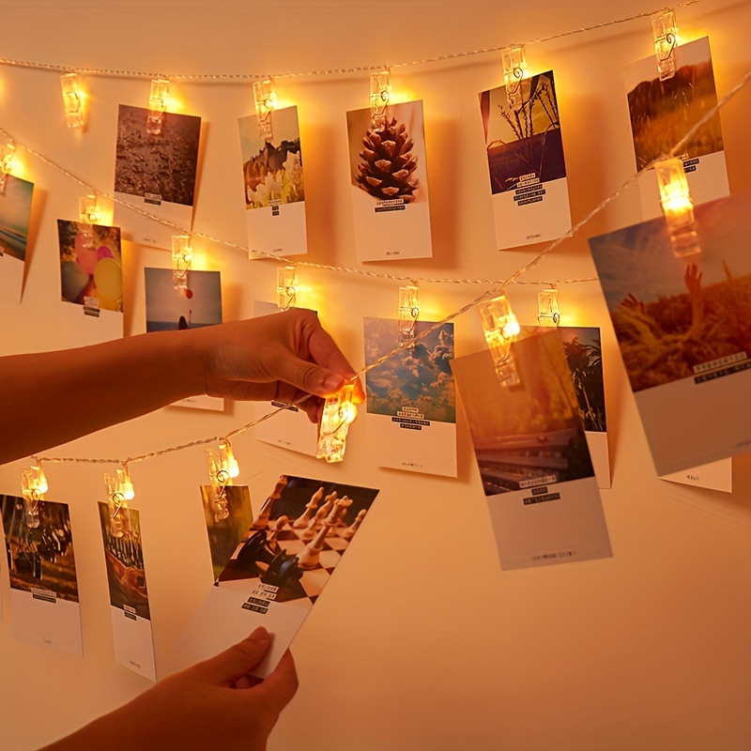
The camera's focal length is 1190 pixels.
The distance from the camera to the photo of dried branches seen at (523,133) comes out to 28.2 in.
Between the photo of flower seen at (272,160) and the photo of wheat field seen at (674,105), the lens is nearest to the photo of wheat field.
In this image, the depth of the photo of clouds seen at (410,371) is roughly 30.5 in.
The front-to-back separation from point (733,505) back to point (74,542) is 8.4 in.
